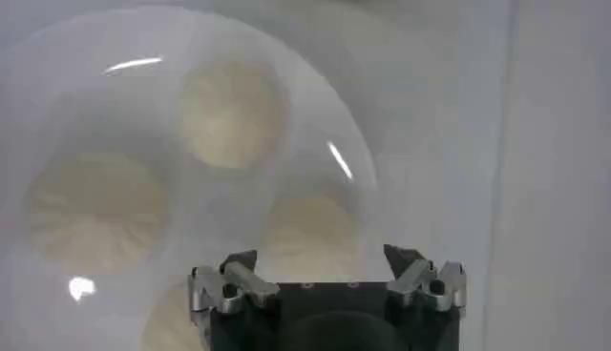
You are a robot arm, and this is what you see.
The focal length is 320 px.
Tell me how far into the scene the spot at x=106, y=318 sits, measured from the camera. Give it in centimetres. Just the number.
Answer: 23.4
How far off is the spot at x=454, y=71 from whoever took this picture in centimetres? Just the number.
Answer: 39.5
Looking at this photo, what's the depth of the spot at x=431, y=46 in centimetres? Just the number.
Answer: 37.8
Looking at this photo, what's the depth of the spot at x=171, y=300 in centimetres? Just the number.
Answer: 25.2
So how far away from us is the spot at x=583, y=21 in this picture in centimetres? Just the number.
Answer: 37.6
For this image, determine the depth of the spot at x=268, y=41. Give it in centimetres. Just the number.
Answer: 26.3
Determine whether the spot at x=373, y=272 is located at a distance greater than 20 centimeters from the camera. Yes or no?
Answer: Yes.
